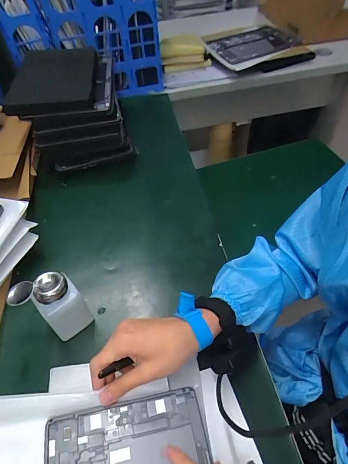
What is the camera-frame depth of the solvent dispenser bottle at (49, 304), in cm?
40.8
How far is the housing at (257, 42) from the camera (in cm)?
93.9
